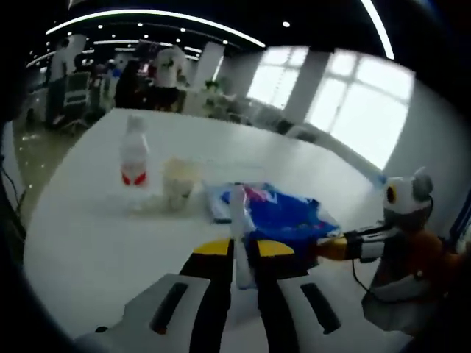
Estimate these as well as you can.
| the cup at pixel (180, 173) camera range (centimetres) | 28.0 |
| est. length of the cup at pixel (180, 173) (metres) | 0.099 |
